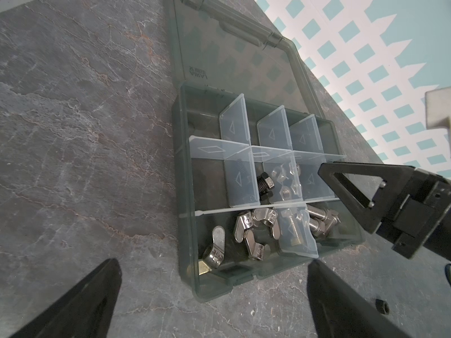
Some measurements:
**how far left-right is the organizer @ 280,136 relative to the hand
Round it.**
Just about 10 cm right.

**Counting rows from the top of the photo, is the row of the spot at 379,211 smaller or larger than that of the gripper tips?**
The row number is smaller for the spot at 379,211.

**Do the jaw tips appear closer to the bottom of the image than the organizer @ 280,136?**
Yes.

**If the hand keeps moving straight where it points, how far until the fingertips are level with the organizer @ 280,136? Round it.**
Looks like 19 cm.

